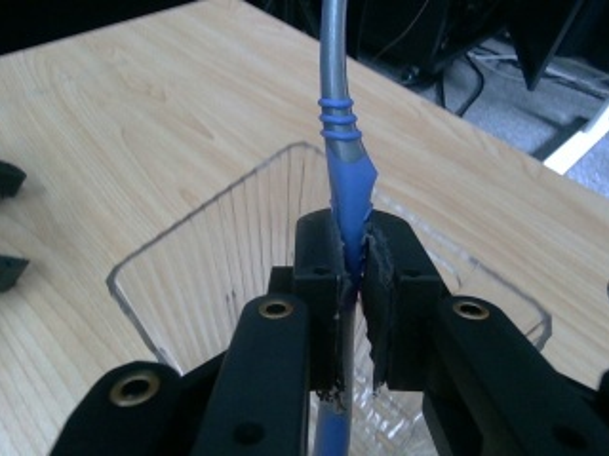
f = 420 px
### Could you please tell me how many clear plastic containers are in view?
There is one clear plastic container.

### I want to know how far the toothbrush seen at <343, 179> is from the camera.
The scene depth at the toothbrush seen at <343, 179> is 0.096 m.

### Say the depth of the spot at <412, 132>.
In this image, the depth of the spot at <412, 132> is roughly 0.373 m.

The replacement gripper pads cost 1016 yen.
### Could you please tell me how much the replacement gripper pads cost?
The replacement gripper pads cost 1016 yen.

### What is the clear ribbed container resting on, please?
On a light wood-grain table.

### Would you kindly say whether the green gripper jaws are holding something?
Yes, but the jaws are black.

